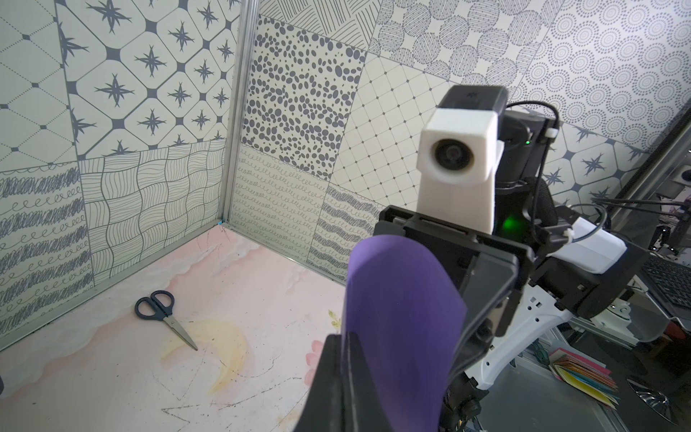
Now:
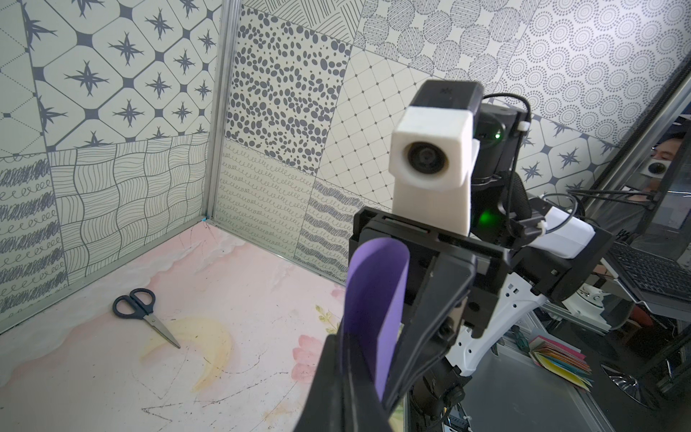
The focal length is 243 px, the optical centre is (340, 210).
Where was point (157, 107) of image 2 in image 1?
[177, 115]
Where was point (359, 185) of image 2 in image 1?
[372, 190]
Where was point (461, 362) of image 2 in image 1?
[478, 374]
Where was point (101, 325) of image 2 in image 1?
[124, 325]
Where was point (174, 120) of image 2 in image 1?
[193, 127]
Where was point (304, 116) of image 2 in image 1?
[318, 122]
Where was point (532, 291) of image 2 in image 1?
[557, 305]
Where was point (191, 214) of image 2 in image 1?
[207, 217]
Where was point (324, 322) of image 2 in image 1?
[336, 328]
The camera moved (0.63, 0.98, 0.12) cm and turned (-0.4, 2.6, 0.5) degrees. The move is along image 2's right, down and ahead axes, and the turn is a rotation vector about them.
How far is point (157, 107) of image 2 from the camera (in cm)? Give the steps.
Match in image 1: (177, 115)
Lens distortion: small
Without the rotation = (177, 115) rotated by (0.4, -2.6, -0.5) degrees = (159, 111)
Disparity in y = 111 − 107 = 4 px, too small to triangulate
Depth by eye ≈ 56.5 cm
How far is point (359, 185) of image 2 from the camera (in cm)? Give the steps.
Match in image 1: (372, 190)
Lens distortion: small
Without the rotation = (372, 190) rotated by (0.4, -2.6, -0.5) degrees = (361, 188)
Disparity in y = 188 − 185 = 3 px, too small to triangulate
Depth by eye ≈ 73.0 cm
